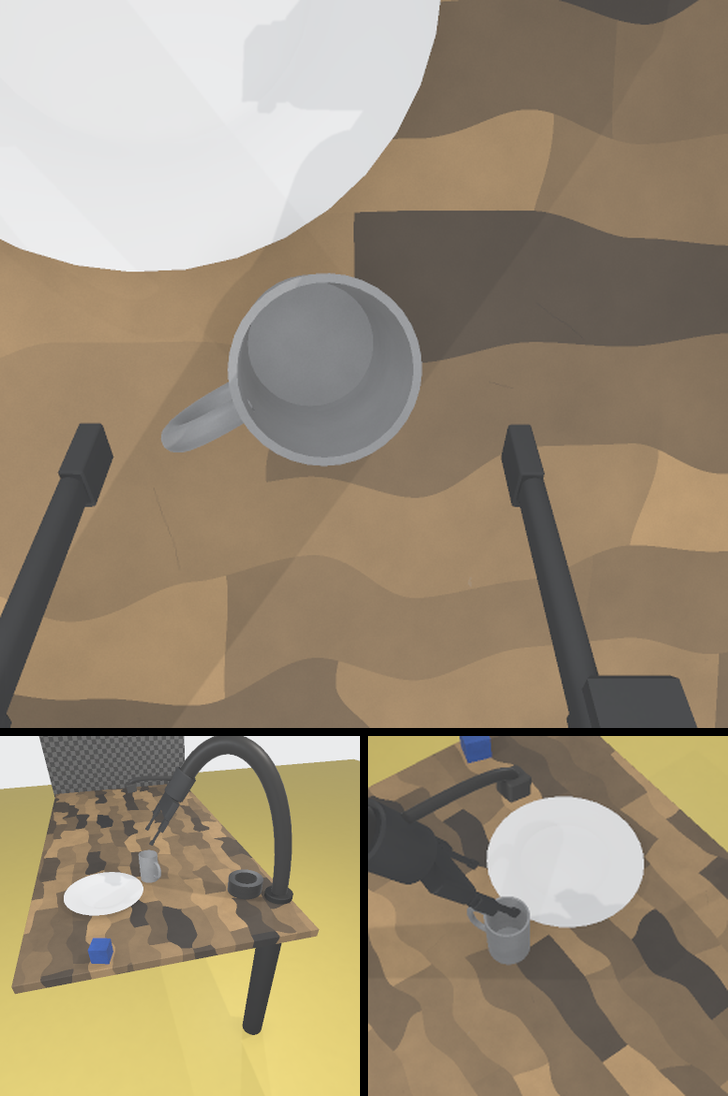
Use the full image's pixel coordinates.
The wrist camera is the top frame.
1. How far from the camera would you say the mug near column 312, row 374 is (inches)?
12.4 inches
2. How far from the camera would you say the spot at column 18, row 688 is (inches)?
12.6 inches
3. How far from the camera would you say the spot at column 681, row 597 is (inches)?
14.3 inches
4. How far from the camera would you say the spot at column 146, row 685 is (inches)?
12.9 inches
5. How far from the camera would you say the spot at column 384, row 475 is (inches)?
13.0 inches
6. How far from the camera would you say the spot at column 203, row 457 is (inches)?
12.5 inches
